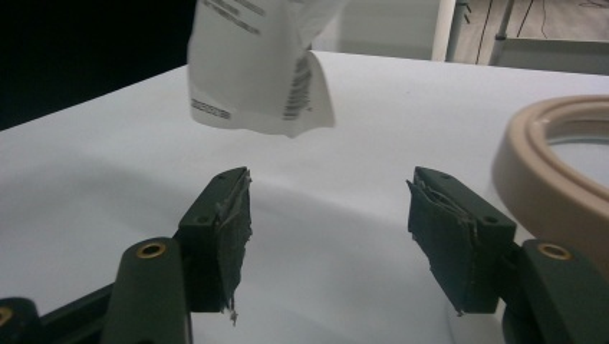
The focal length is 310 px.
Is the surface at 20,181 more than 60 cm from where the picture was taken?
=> no
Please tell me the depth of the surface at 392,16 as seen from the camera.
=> I'd estimate 157.0 cm.
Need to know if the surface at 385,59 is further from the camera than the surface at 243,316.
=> yes
